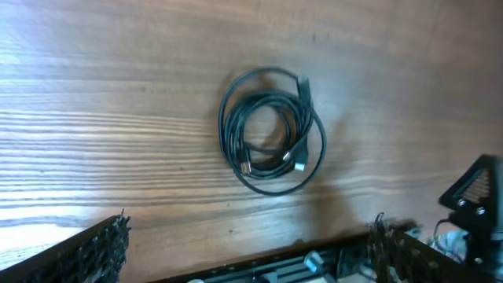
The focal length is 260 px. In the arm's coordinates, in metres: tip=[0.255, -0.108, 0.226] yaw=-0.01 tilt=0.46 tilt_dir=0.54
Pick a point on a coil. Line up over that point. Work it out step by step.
Coil: pixel (271, 130)
Going straight down, the gripper lands at: (175, 128)
Offset right in the image: about 0.134 m
Offset up in the image: about -0.010 m
Image right, in the arm's axes = (cos(yaw), sin(yaw)) = (cos(-0.01), sin(-0.01)) = (1.000, -0.010)
Image up, in the arm's axes = (-sin(yaw), cos(yaw)) = (0.010, 1.000)
Move = offset right * image right + offset up * image up = 0.134 * (1.000, -0.010) + (-0.010) * (0.010, 1.000) = (0.134, -0.011) m
New position = tip + move = (0.255, -0.108) + (0.134, -0.011) = (0.389, -0.119) m
Length of the move = sqrt(0.134^2 + (-0.011)^2) = 0.134 m
Lined up to begin with (within 0.02 m)? 0.134 >= 0.02, so no
